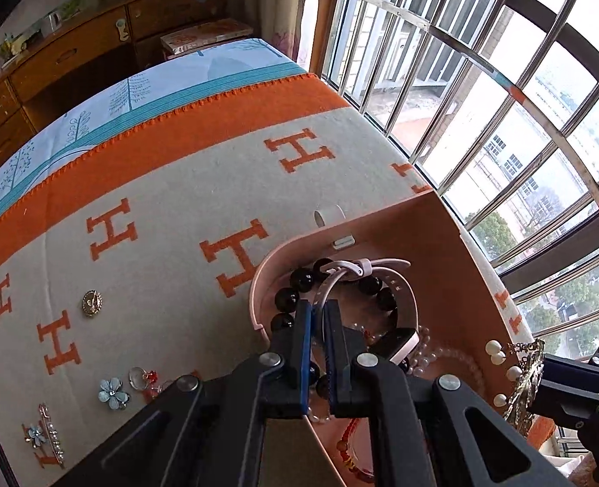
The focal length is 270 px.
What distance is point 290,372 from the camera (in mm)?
76

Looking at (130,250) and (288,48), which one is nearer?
(130,250)

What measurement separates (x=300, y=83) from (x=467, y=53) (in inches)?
15.03

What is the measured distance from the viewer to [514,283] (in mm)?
492

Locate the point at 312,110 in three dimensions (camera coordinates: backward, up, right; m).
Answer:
(-0.247, 0.136, 0.012)

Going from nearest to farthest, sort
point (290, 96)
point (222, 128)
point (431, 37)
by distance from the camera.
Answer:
point (222, 128) < point (290, 96) < point (431, 37)

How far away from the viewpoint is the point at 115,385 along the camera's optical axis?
0.411ft

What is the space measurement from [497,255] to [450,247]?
0.536 metres

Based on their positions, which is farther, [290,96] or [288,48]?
[288,48]

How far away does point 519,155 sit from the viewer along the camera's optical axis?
1.191ft

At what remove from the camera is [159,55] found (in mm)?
660

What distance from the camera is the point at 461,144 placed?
1.613 feet

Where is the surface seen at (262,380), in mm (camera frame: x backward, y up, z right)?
(-70, -40, -11)

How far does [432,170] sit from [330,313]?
651 mm

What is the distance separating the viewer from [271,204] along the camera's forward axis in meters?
0.194

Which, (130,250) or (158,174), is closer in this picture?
(130,250)

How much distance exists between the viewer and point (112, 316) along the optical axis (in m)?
0.146

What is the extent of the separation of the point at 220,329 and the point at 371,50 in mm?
821

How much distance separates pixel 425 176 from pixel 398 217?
0.590 m

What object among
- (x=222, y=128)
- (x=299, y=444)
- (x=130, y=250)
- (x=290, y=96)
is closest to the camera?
(x=299, y=444)

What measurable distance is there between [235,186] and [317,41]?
2.558 ft

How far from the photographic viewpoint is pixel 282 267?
14.8cm

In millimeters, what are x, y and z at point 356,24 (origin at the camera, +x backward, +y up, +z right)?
(-552, 627, 155)
